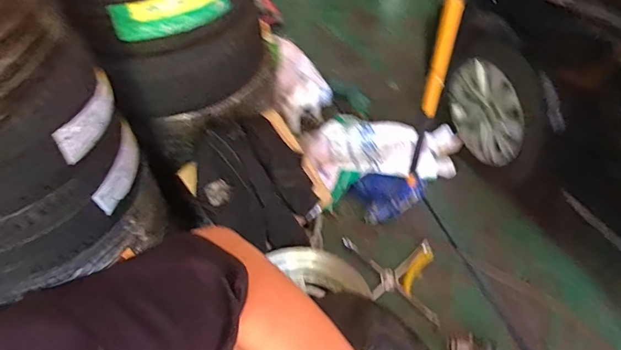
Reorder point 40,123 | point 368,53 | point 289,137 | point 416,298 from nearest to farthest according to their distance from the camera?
point 40,123 → point 289,137 → point 416,298 → point 368,53

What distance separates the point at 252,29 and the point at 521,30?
4.306ft

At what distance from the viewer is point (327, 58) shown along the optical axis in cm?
278.6

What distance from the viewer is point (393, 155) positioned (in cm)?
188.0

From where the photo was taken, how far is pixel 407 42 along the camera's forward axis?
8.384ft

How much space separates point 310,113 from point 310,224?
0.81 meters

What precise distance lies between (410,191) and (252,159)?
0.75 m

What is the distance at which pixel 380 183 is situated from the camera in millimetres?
1821

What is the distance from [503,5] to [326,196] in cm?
133.6

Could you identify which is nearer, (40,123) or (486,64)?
(40,123)

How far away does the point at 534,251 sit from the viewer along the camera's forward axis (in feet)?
6.07

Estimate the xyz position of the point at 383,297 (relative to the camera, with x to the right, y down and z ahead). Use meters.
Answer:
(0.280, 0.472, 1.595)

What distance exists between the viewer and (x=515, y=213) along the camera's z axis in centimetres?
182.4

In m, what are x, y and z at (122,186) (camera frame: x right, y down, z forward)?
(-0.546, 0.033, 1.200)

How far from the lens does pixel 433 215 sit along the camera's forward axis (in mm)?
1758

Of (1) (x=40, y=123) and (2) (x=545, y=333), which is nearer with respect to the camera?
(1) (x=40, y=123)

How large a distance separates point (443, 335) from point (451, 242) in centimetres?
38.7

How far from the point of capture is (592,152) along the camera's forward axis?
2.25 metres

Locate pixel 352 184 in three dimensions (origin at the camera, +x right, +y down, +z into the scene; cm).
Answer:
(18.6, 4.1, 184.8)

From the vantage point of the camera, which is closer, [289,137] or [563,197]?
[289,137]

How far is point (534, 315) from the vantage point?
157.2cm

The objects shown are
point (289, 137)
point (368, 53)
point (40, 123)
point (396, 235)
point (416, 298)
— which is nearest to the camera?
point (40, 123)

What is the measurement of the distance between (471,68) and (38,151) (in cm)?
163.6
